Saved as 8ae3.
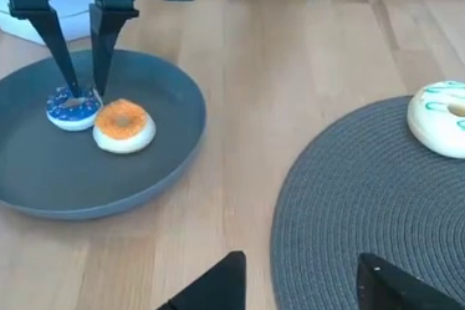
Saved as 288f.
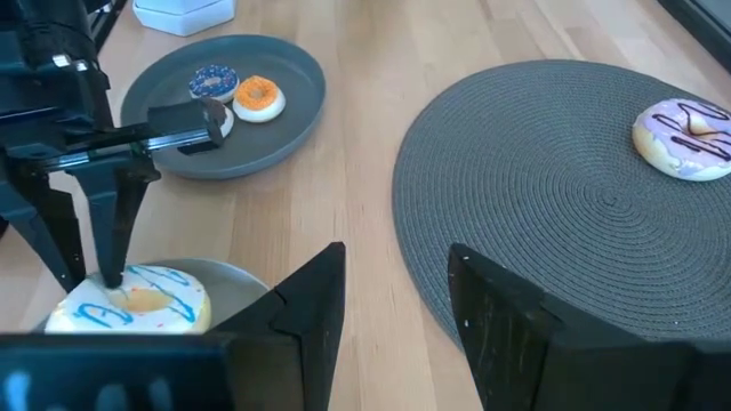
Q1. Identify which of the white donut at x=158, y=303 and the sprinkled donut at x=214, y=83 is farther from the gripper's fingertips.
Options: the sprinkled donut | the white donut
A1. the sprinkled donut

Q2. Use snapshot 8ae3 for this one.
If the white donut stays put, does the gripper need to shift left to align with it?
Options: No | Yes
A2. No

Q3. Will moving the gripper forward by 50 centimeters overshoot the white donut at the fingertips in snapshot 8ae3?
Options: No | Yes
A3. Yes

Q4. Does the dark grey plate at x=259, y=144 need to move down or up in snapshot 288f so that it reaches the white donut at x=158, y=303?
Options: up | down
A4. down

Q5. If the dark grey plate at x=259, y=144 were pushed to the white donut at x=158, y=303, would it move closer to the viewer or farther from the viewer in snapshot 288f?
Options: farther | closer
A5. closer

